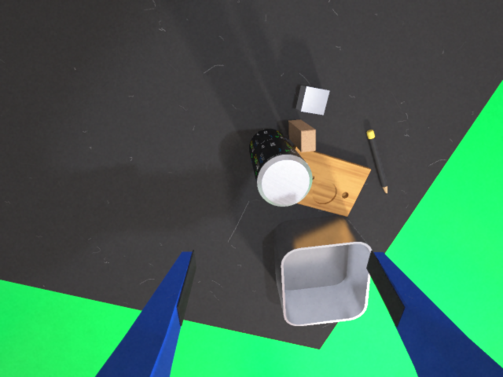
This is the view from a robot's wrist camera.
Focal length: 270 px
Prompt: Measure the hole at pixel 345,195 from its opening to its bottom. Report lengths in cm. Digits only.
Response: 0.8

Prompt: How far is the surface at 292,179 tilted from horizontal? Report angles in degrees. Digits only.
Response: 0

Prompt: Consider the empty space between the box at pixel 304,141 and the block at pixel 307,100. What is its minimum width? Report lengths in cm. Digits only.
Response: 1.3

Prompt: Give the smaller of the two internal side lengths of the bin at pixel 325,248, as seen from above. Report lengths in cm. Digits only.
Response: 12.0

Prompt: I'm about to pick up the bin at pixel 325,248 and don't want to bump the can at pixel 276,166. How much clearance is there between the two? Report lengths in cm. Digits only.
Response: 9.6

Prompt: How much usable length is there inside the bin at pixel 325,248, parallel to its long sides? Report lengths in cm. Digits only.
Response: 13.7

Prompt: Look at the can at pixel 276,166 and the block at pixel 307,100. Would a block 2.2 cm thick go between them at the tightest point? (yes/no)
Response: yes

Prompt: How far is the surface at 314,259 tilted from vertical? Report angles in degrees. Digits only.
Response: 90

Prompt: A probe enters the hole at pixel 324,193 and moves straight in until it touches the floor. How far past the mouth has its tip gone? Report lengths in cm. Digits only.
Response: 0.4

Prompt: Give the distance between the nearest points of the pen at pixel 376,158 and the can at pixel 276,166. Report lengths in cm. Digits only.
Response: 11.1

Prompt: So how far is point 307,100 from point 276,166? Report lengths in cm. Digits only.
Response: 12.7

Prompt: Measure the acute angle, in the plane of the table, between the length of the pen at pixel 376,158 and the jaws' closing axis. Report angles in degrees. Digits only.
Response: 66

